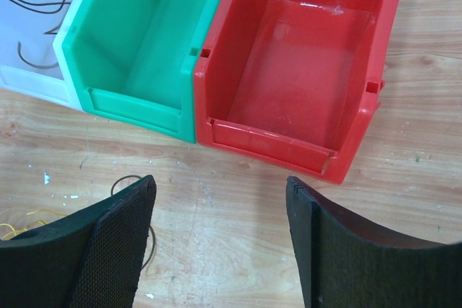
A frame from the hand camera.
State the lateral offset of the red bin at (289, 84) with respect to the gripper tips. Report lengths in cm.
Right 5.8 centimeters.
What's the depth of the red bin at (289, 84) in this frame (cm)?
26.7 centimeters.
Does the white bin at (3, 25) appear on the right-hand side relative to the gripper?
No.
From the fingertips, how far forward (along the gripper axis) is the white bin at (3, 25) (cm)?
19.8 centimeters.
